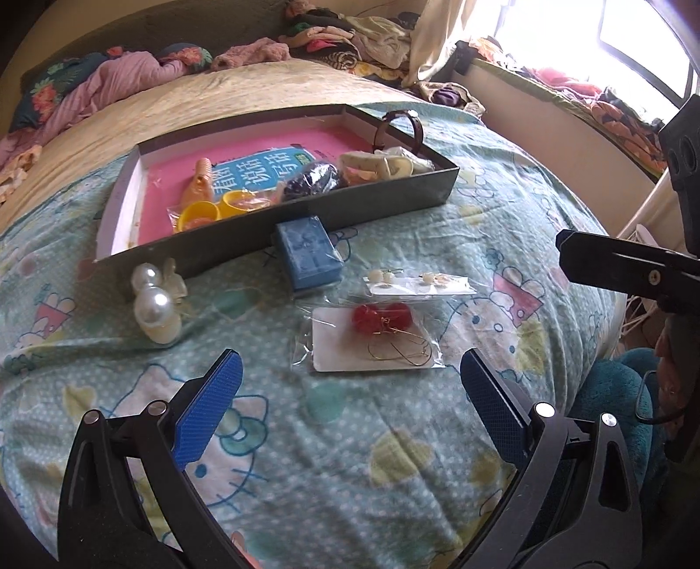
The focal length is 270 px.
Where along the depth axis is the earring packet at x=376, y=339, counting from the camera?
Approximately 14.7 centimeters

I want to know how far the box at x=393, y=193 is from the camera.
Approximately 20.0 centimeters

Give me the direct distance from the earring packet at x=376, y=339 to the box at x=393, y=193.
Approximately 11.5 centimeters

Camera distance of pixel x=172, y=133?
Approximately 24.3 centimeters

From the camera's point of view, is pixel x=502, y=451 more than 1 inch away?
Yes

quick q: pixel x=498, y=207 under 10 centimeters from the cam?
No

